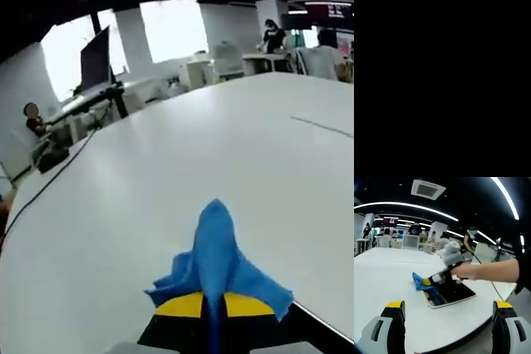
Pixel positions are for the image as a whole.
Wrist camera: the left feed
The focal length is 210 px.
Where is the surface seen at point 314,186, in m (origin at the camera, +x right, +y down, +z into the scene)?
(0.143, 0.006, 0.181)

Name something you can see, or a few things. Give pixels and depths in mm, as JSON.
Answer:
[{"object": "cloth", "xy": [216, 256], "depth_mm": 113}]

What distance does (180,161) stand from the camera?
291 mm

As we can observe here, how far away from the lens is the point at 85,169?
37.4 cm

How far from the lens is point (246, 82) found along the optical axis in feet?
2.39

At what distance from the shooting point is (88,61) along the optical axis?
2.461ft

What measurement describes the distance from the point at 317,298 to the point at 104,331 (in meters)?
0.16

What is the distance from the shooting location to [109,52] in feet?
2.00

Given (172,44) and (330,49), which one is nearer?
(330,49)

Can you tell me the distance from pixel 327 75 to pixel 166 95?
392.9cm

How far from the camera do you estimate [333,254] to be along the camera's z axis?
0.381 feet

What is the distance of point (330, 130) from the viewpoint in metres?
0.27

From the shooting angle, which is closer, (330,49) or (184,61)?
(330,49)

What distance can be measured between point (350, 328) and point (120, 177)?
318 millimetres

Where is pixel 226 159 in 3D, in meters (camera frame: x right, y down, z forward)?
(0.064, -0.024, 0.266)

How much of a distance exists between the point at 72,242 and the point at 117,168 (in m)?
0.15

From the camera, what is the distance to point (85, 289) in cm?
15.3

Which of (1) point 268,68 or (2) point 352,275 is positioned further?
(1) point 268,68
